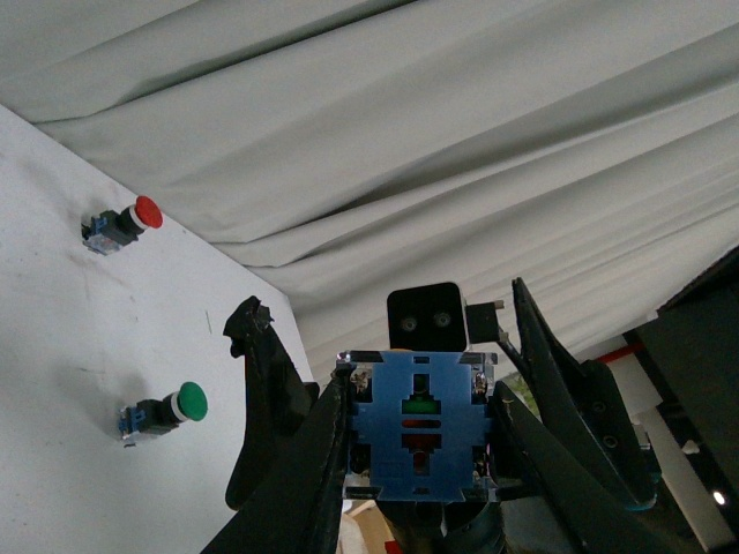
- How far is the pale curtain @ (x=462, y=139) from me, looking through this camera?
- 67.3 cm
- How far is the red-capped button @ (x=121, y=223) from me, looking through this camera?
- 47.9 cm
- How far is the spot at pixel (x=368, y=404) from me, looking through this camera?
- 9.3 cm
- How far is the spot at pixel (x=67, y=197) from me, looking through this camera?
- 48.2 cm
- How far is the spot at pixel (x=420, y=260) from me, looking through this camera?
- 100.6 cm
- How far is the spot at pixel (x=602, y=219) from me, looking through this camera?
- 111.5 cm
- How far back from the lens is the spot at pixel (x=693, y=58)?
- 67.2 cm
